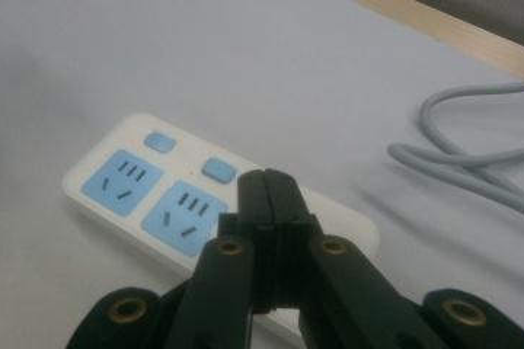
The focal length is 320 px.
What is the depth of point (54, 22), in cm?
30.4
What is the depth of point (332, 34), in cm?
30.3
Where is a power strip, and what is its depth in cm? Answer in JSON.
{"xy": [150, 183], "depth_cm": 17.5}
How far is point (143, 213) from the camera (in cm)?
16.5
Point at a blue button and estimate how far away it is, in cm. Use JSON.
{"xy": [217, 169], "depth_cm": 17.9}
